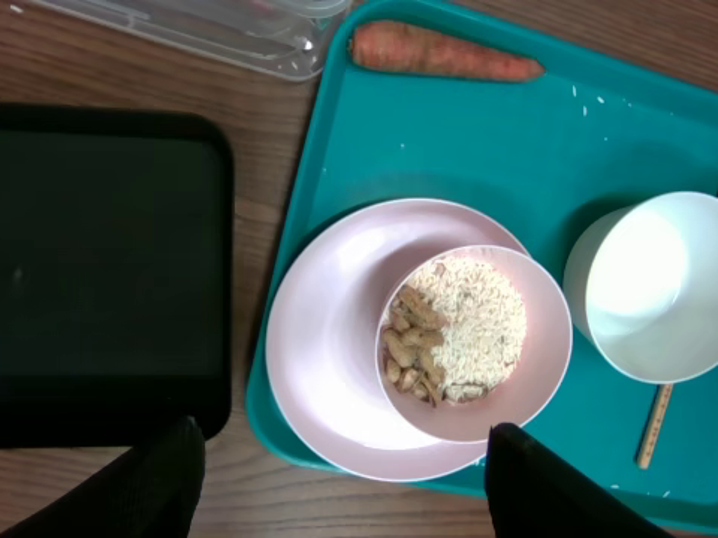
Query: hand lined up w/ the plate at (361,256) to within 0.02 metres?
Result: No.
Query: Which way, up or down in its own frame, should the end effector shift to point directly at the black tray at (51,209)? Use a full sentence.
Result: To aim directly at the black tray at (51,209), the end effector must shift, in its own frame, down.
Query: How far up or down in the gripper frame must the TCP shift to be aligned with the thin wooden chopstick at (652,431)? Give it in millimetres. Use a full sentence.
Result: The up/down offset of the thin wooden chopstick at (652,431) from the tool axis, in the gripper frame, is 193 millimetres down.
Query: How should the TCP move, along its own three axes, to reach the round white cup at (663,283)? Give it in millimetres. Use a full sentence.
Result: In the end effector's frame, the offset from the fingertips to the round white cup at (663,283) is 223 millimetres to the right, 85 millimetres down and 230 millimetres forward.
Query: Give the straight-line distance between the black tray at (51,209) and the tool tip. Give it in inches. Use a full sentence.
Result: From the end effector fingertips to the black tray at (51,209) it is 10.6 inches.
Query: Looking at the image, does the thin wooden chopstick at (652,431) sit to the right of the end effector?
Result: Yes.
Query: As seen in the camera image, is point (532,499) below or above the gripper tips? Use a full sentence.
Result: In the camera image, point (532,499) is below the gripper tips.
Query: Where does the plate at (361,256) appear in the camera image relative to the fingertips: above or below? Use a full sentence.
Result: In the camera image, the plate at (361,256) is above the fingertips.
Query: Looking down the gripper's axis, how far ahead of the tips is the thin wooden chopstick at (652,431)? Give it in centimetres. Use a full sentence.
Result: To be level with the thin wooden chopstick at (652,431), the gripper must still advance 19.9 centimetres.
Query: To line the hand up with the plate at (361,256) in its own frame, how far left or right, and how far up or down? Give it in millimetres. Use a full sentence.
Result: To center the plate at (361,256) on the tool axis, the gripper moves 9 millimetres to the right and 53 millimetres down.
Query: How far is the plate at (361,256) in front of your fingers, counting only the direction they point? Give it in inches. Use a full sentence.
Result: The approach depth from the fingertips to the plate at (361,256) is about 8.1 inches.
